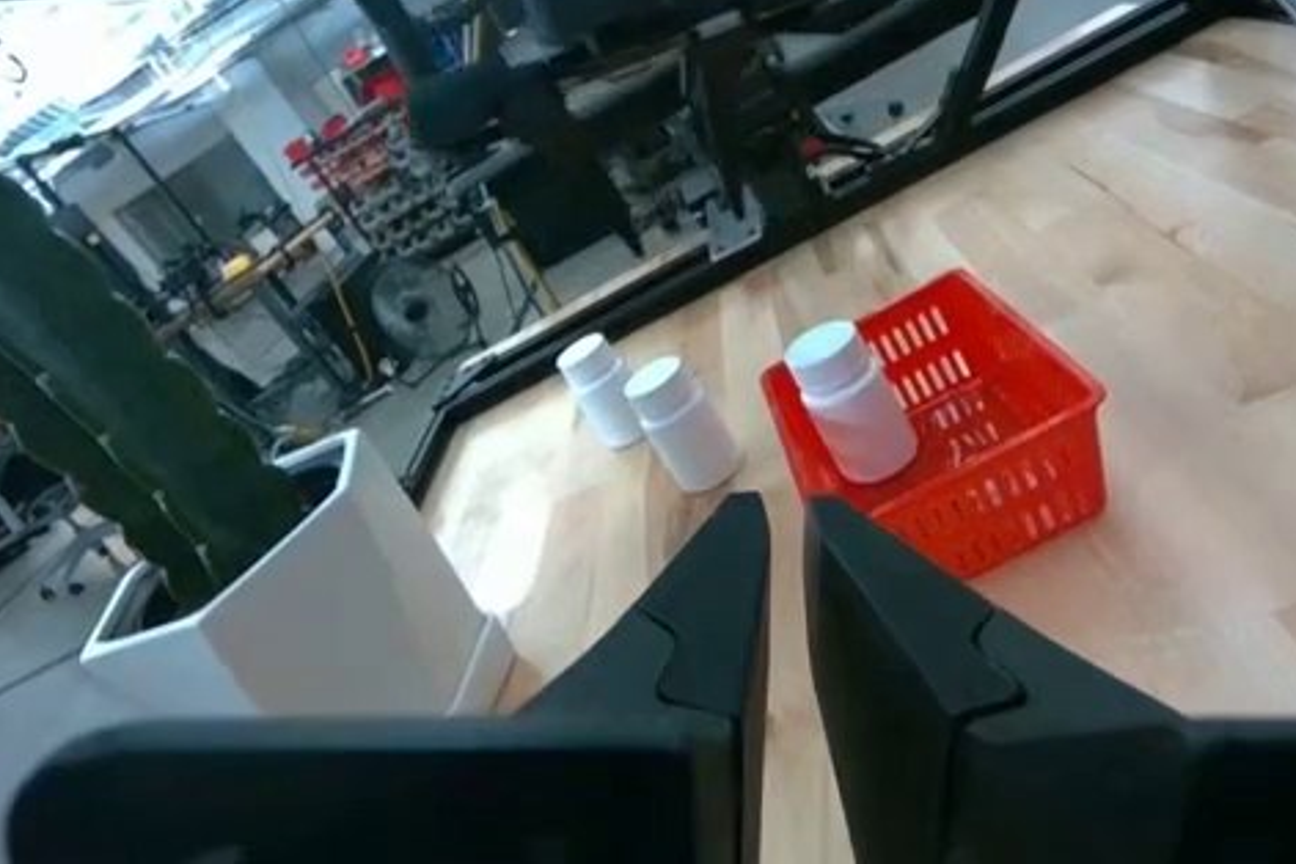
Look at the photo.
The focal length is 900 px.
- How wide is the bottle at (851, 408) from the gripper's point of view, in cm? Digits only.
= 4.0
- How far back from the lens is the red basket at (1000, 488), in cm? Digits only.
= 33.3
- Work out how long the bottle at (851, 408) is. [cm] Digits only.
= 7.9
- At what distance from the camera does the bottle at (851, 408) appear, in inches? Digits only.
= 15.8
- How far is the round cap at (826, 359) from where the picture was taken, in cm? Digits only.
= 40.2
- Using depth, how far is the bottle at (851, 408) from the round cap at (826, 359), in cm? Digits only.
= 2.5
